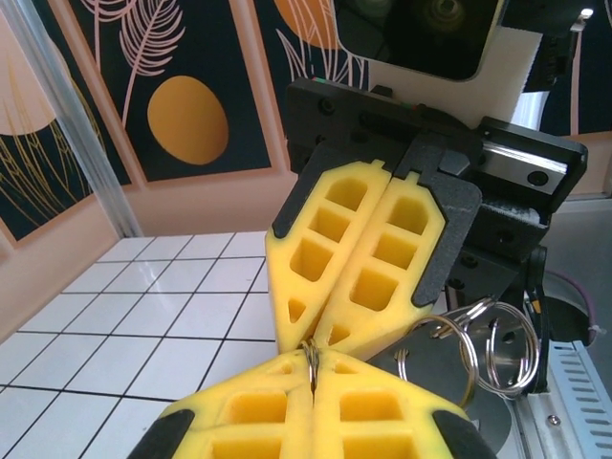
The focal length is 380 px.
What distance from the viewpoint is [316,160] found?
0.403ft

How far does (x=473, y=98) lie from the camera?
127 millimetres

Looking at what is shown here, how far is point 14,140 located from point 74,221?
191 mm

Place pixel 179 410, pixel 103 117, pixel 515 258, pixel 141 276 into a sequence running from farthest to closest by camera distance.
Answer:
pixel 103 117 → pixel 141 276 → pixel 515 258 → pixel 179 410

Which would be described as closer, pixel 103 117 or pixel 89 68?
pixel 89 68

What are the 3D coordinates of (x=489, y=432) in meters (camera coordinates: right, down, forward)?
(0.171, 0.186, 0.346)

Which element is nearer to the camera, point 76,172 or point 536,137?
point 536,137

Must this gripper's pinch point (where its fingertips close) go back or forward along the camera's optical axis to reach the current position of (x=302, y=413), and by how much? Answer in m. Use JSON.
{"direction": "back", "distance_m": 0.030}

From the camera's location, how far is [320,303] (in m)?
0.102

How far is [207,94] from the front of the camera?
0.726m

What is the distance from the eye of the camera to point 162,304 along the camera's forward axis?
627 millimetres

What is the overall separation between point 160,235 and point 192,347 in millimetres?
482

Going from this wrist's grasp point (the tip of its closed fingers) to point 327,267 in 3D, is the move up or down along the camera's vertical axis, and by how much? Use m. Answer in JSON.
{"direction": "up", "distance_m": 0.024}

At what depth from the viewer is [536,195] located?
127 mm

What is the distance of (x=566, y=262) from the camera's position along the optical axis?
0.523 m

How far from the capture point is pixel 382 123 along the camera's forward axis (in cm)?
12.9

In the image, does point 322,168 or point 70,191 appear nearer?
point 322,168

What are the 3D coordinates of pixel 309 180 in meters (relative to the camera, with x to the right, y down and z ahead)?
(0.002, -0.016, 0.120)

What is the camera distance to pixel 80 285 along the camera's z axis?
73.4 cm

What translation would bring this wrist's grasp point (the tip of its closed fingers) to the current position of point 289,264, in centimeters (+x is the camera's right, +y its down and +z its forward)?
(-0.6, -2.5, 1.5)

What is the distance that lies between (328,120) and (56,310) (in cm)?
72.4

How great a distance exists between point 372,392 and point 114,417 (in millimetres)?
484

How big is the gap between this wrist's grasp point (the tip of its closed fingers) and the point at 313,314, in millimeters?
14

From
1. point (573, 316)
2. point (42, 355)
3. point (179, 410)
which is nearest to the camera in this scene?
point (179, 410)

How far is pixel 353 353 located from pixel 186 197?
820 millimetres

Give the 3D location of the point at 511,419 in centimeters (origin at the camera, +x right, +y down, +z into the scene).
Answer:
(19.6, 17.8, 35.4)

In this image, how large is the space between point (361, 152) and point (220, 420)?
89 millimetres
